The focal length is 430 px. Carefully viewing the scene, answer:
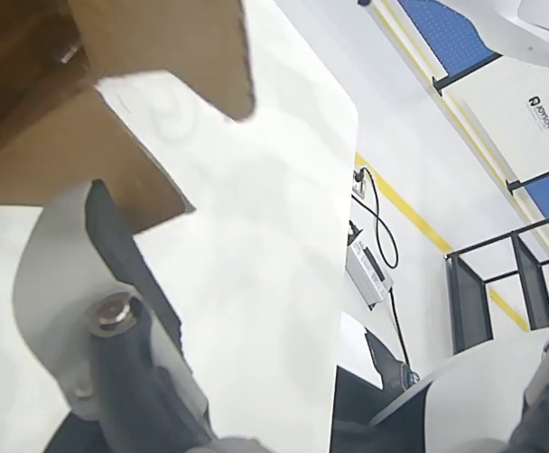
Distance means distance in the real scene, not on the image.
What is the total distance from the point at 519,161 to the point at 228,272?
152.36 inches

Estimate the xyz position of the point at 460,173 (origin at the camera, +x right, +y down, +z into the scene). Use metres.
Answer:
(1.326, -0.374, 2.916)

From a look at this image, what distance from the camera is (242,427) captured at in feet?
1.140

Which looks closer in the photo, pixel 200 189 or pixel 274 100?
pixel 200 189

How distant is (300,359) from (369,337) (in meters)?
0.578

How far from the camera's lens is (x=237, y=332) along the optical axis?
37.7 centimetres

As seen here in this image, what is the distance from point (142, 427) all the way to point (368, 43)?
9.356ft

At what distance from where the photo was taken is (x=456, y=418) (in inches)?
19.40

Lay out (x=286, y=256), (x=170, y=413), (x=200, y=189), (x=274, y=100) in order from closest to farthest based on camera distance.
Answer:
(x=170, y=413) → (x=200, y=189) → (x=286, y=256) → (x=274, y=100)

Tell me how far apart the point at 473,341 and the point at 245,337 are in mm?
1930

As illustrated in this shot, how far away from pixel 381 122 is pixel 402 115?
1.177 ft

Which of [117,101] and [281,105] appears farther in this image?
[281,105]

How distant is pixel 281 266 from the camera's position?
444 millimetres

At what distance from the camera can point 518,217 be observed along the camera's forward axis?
3602mm

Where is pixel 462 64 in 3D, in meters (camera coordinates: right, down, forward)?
(1.443, -1.263, 3.082)

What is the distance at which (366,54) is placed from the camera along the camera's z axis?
2.510 meters

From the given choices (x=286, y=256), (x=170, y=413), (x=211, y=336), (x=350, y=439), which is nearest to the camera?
(x=170, y=413)

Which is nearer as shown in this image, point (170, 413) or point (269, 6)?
point (170, 413)

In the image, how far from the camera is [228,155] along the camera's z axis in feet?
1.438

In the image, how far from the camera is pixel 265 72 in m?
0.535

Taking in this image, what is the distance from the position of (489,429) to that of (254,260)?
0.312 m

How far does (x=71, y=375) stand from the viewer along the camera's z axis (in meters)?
0.085

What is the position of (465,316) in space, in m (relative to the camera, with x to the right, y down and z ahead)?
(0.930, 0.451, 2.028)
